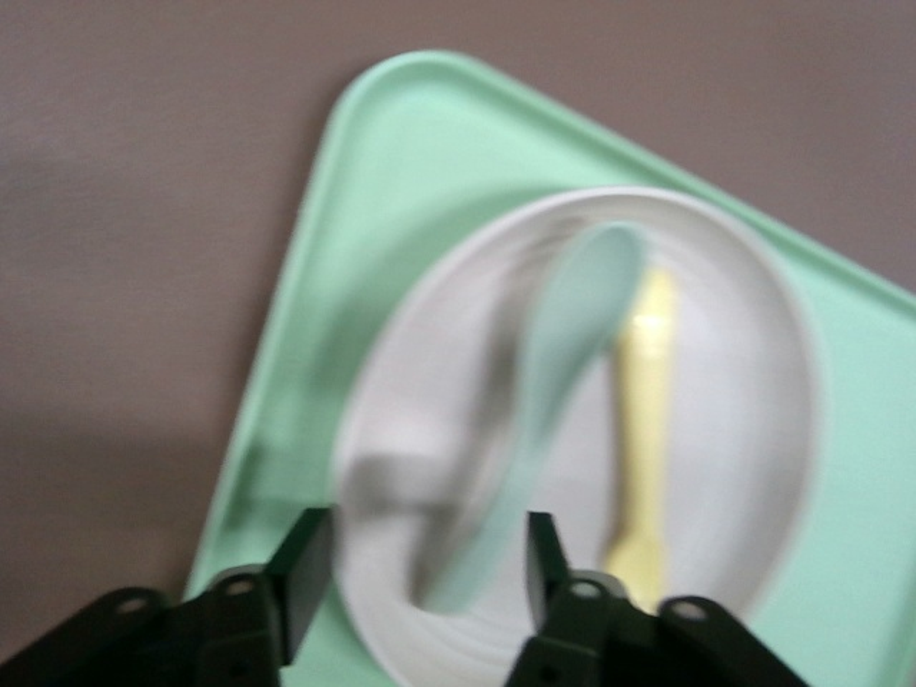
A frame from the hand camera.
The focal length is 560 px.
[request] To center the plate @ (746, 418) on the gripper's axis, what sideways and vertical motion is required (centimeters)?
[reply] Right 13.1 cm / up 2.7 cm
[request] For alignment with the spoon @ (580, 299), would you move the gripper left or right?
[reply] Right
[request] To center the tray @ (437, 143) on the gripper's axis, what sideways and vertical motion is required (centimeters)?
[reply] Right 0.2 cm / up 12.5 cm
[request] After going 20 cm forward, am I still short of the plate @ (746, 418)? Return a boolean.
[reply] False
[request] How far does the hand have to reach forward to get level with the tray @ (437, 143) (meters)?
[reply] Roughly 0.019 m
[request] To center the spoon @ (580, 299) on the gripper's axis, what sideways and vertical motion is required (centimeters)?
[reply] Right 4.8 cm / up 7.7 cm
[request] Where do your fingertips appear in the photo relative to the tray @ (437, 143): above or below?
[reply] Below
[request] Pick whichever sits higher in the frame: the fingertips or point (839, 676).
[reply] The fingertips
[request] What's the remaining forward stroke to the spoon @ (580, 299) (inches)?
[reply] Roughly 0.8 in
